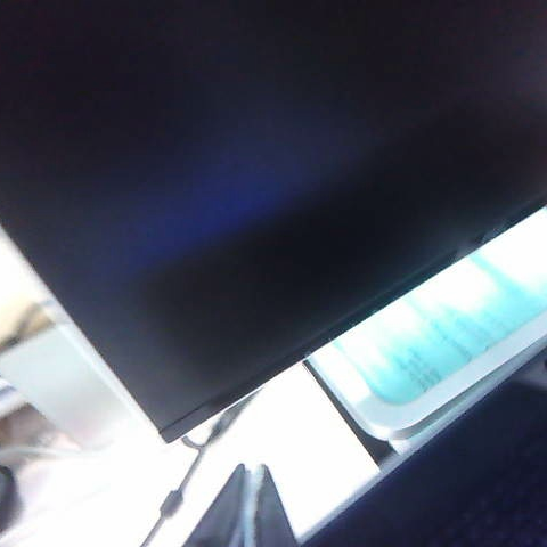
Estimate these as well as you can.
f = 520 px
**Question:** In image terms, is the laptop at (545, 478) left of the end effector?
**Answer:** No

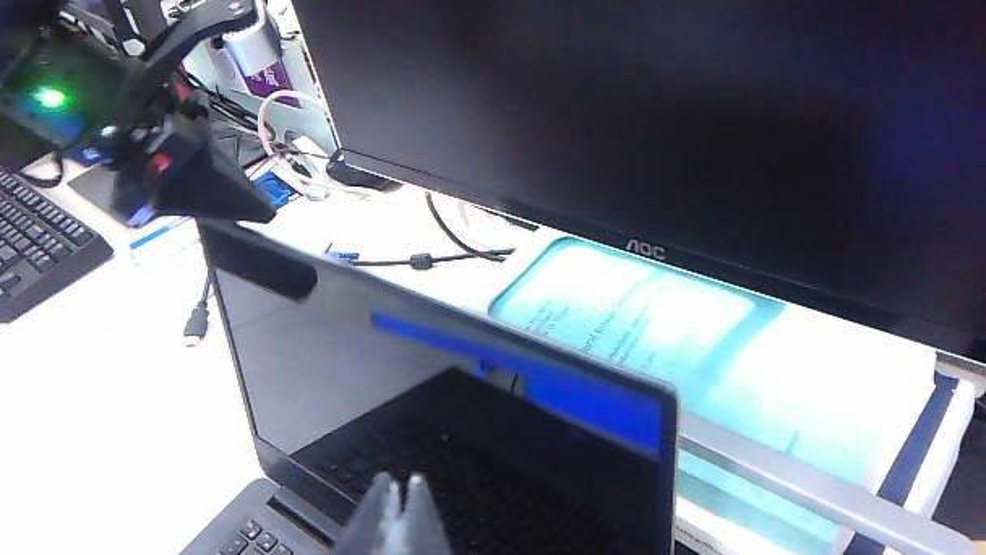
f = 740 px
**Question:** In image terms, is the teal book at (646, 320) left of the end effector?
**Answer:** No

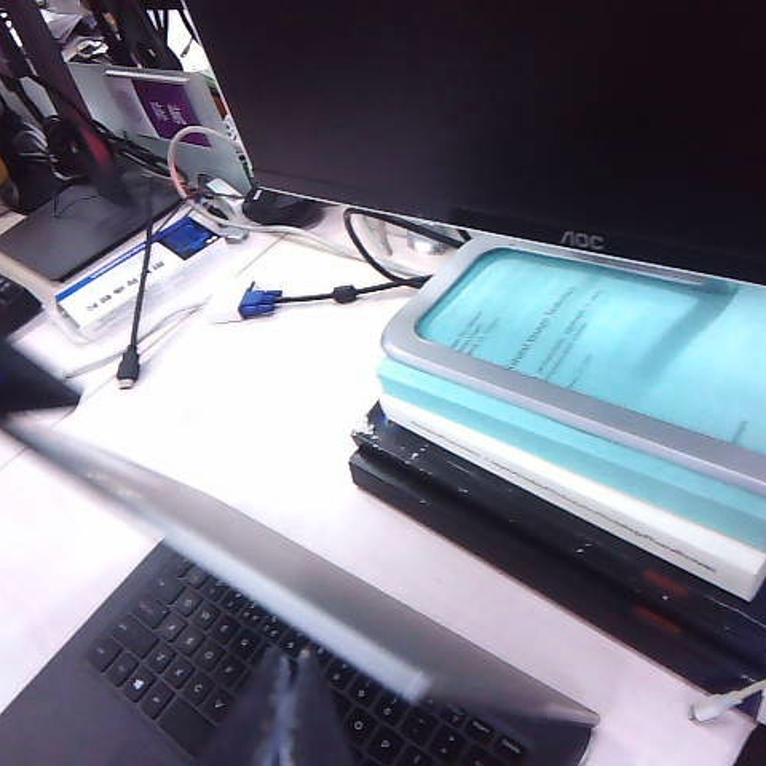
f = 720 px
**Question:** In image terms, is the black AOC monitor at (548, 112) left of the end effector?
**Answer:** No

